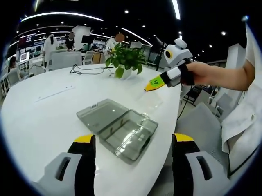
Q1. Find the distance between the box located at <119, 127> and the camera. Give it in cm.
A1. 28.2cm

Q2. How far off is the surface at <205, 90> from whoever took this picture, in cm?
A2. 202.5cm

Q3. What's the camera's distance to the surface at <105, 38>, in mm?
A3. 4209mm

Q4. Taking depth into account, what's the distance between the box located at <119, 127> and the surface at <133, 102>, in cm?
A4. 19.0cm

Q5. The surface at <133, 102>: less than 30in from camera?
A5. Yes

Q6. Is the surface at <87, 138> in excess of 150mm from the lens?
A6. No

